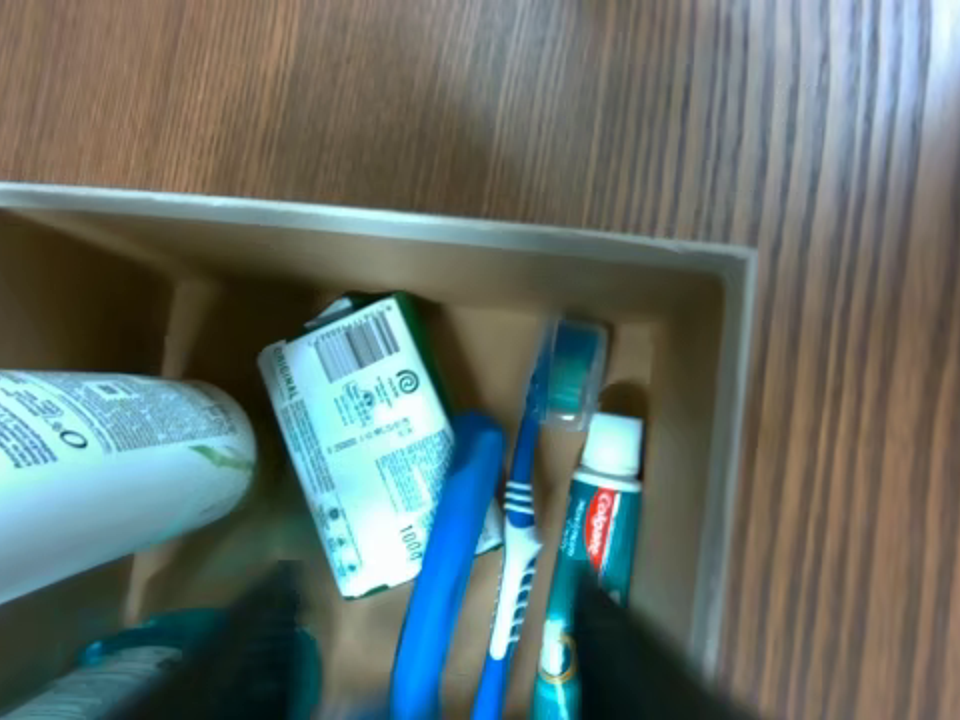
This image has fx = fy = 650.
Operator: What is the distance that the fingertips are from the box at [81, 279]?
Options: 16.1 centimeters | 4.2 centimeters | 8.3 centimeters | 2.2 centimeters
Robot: 16.1 centimeters
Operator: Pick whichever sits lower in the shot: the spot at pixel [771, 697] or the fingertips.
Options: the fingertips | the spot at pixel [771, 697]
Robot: the spot at pixel [771, 697]
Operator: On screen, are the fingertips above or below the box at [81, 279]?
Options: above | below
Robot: below
